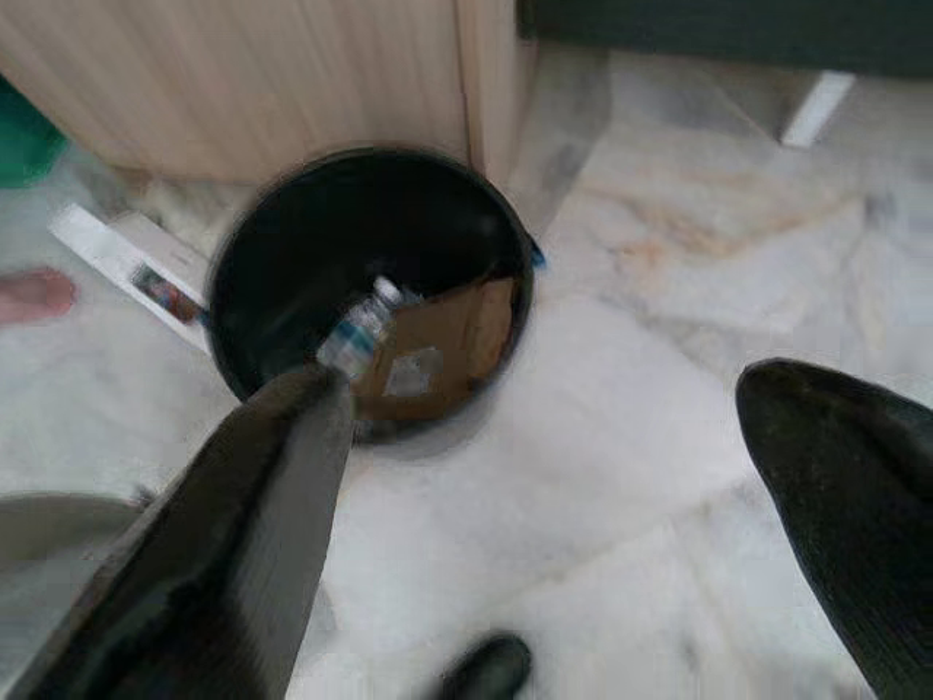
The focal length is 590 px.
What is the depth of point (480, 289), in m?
0.587
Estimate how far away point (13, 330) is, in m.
0.848
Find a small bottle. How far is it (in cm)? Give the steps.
Location: (347, 349)
Endpoints: (345, 315), (379, 340)
Span in pixels = sqrt((379 - 345)^2 + (340 - 315)^2) = 42 px
Physical span ≈ 5.3 cm
Distance = focal length * physical span / span in pixels = 590 * 5.3 / 42 = 74.5 cm
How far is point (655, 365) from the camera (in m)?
0.737
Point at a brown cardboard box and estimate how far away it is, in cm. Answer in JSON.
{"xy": [445, 343], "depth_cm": 61.5}
